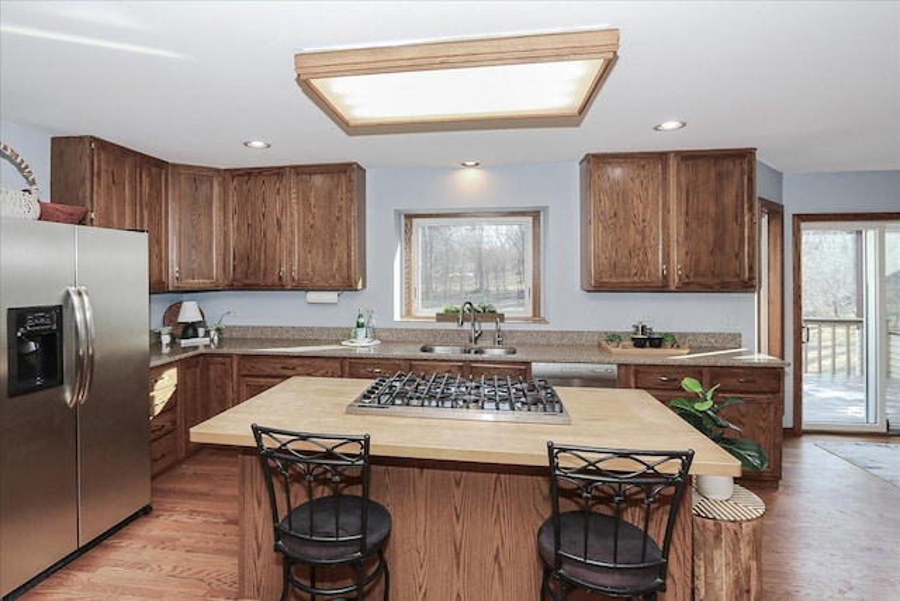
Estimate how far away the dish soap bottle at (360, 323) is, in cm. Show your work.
Edge pixels: (360, 309), (360, 342)
Actual size: about 28.2 cm
Size in the image = 342 - 309 = 33 px
Focal length: about 480 px
Depth = focal length * actual size / size in the image = 480 * 28.2 / 33 = 410.2 cm
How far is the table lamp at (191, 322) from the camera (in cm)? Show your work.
Edge pixels: (189, 300), (189, 338)
Actual size: about 32.8 cm
Size in the image = 338 - 300 = 38 px
Depth = focal length * actual size / size in the image = 480 * 32.8 / 38 = 414.3 cm
